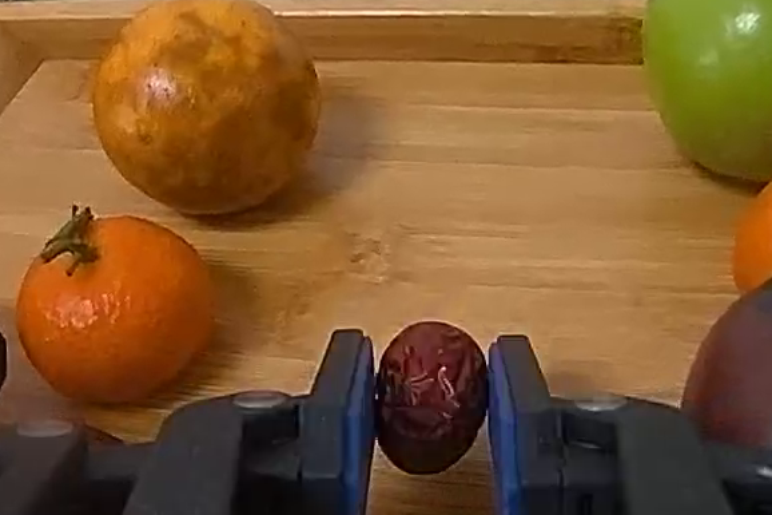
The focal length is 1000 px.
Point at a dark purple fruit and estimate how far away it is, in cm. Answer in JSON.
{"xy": [432, 373], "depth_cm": 13.3}
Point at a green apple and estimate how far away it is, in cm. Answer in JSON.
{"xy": [765, 24], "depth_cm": 19.8}
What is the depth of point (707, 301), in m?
0.199
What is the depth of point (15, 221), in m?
0.245
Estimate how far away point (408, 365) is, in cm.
13.5
